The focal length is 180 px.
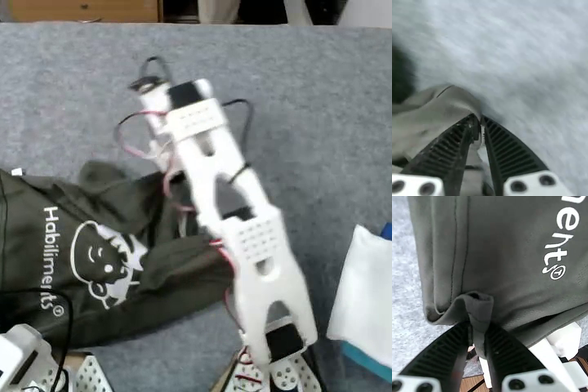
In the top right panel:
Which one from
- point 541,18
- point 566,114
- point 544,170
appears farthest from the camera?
point 566,114

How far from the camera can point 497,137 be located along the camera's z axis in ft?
0.360

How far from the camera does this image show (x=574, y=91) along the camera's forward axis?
14.3 centimetres

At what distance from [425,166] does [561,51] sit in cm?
10.9

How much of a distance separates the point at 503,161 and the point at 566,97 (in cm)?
8.3

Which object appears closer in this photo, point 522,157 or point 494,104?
point 522,157

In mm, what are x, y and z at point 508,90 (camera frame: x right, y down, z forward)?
(15, -6, 149)

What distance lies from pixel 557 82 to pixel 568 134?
0.055 m

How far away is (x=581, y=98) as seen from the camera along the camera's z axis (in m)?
0.146

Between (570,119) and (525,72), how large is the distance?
0.192 feet

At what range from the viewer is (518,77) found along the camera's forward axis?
14.2cm

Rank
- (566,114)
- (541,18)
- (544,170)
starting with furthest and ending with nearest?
(566,114)
(541,18)
(544,170)

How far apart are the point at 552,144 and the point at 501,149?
92 mm

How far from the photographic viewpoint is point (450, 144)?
100mm

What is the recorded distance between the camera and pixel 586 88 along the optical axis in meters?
0.141

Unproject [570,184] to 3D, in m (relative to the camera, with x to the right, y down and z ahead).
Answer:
(0.086, 0.092, 0.199)

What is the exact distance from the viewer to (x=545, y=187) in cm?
7.4

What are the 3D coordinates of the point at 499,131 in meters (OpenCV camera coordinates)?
(0.006, 0.021, 0.116)

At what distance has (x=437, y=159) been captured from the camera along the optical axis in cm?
9.0

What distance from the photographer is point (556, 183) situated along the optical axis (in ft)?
0.248

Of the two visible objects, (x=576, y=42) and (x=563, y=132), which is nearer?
(x=576, y=42)

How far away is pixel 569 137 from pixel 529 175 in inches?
4.09

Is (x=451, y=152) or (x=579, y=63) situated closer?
(x=451, y=152)
